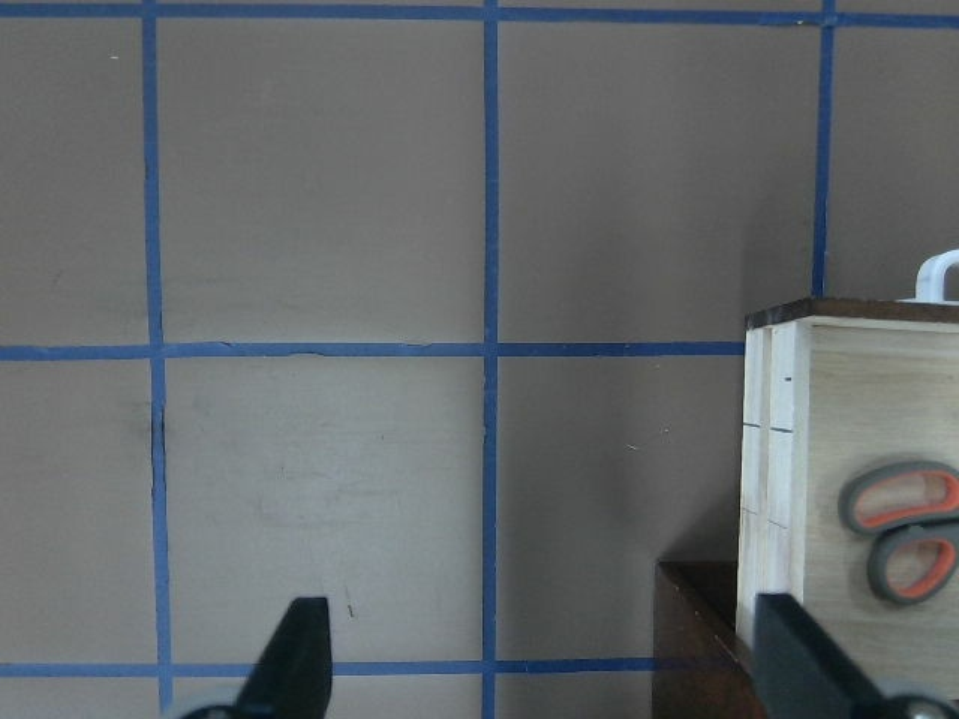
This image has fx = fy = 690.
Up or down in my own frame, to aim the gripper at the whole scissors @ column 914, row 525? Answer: down
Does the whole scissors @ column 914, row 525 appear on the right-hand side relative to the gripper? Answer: yes
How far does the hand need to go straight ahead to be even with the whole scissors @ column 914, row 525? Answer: 22.7 cm
